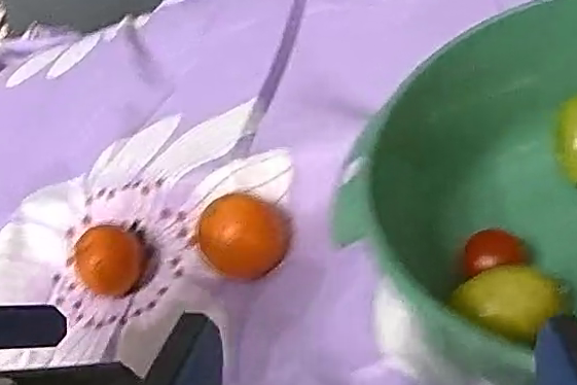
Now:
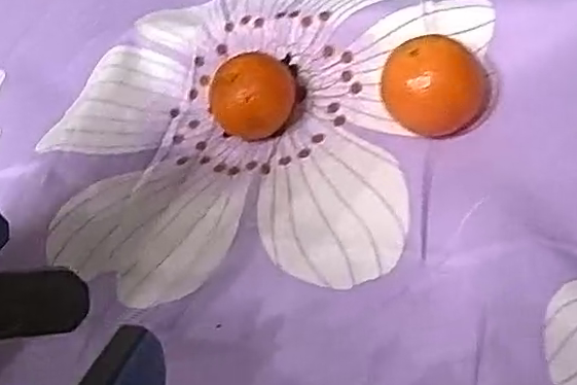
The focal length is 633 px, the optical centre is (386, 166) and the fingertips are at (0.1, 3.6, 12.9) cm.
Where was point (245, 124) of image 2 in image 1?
[103, 286]
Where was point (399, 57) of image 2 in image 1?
[208, 215]
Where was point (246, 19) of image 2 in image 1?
[102, 192]
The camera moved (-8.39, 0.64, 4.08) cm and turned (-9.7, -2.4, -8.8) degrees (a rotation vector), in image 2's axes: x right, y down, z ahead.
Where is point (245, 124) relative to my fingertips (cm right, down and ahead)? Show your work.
In image 1: (103, 286)
Lens distortion: too large to triangulate
Depth ≈ 29.9 cm
Right of the camera = (x - centre x) × depth / focal length = (245 - 386) × 29.9 / 633 = -6.7 cm
Down from the camera = (y - centre y) × depth / focal length = (124 - 166) × 29.9 / 633 = -2.0 cm
Offset = (right, down, depth) - fingertips = (-6.7, -2.0, 29.9) - (0.1, 3.6, 12.9) = (-6.8, -5.6, 17.0) cm
Between the fingers? no
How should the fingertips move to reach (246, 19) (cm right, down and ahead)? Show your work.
In image 1: (102, 192)
Lens distortion: too large to triangulate
Depth ≈ 33.3 cm
Right of the camera ≈ -7.7 cm
Down from the camera ≈ -8.0 cm
Offset = (right, down, depth) - fingertips = (-7.7, -8.0, 33.3) - (0.1, 3.6, 12.9) = (-7.8, -11.6, 20.4) cm
Between the fingers? no
